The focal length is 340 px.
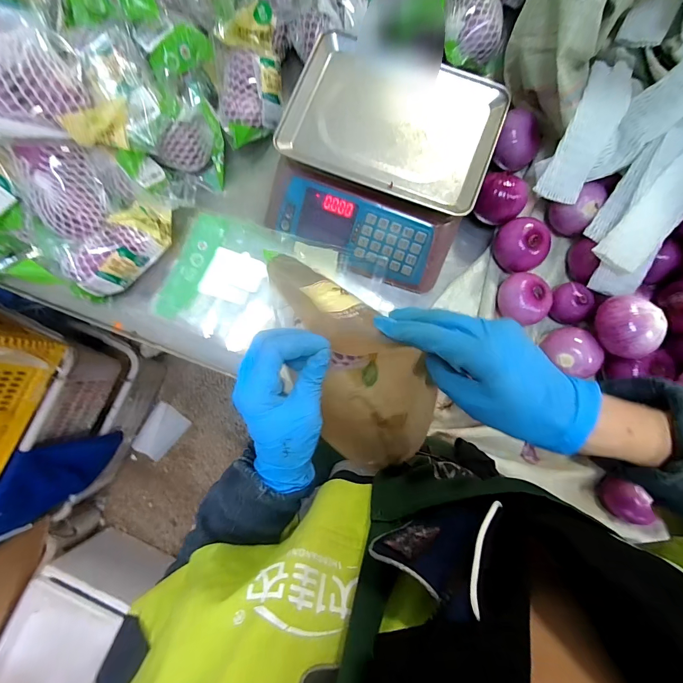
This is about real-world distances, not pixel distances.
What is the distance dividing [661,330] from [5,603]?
1763 millimetres

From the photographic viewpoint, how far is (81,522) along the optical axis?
1309 mm

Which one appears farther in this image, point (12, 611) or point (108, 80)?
point (12, 611)

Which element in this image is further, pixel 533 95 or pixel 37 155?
pixel 533 95

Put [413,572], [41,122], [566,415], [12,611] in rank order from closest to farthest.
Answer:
[413,572] → [566,415] → [41,122] → [12,611]

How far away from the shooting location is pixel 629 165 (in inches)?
21.12

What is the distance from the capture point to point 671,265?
56.6 cm

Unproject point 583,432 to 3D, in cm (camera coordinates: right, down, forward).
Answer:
(16.6, 6.3, 23.4)

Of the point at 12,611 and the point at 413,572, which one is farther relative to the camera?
the point at 12,611

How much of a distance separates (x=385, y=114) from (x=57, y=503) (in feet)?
4.677

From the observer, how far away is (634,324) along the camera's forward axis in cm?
50.8

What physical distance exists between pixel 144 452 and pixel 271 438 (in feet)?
4.782

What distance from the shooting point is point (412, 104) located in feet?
1.855

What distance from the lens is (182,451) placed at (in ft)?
4.840

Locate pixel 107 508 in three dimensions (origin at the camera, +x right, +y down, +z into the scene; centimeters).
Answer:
(-100.7, 71.9, 147.2)

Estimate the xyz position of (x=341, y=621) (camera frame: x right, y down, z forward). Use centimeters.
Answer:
(0.0, 16.3, 19.9)

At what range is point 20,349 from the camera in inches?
30.36

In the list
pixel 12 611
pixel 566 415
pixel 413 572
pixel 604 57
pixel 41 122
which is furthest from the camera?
pixel 12 611

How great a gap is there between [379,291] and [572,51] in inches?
17.18

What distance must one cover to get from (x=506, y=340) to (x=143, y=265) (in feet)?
2.005

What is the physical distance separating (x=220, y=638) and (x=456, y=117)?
701 mm

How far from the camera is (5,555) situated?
990 millimetres

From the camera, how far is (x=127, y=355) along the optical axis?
1185mm
